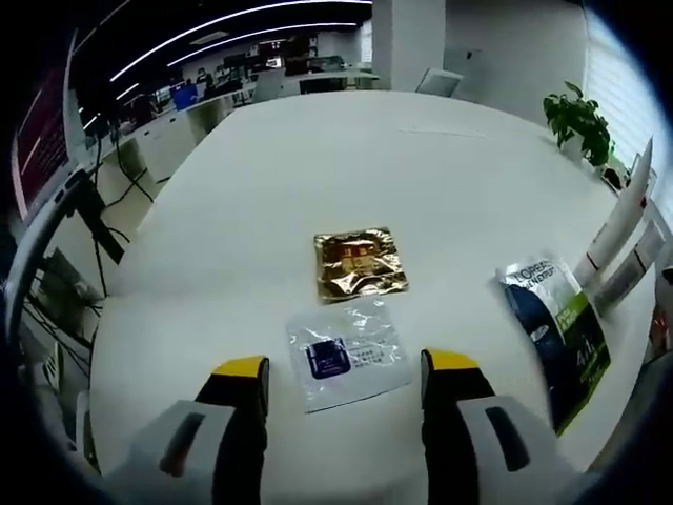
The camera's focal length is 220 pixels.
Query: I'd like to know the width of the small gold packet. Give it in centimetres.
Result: About 6.2 cm
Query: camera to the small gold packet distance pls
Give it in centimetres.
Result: About 16.9 cm
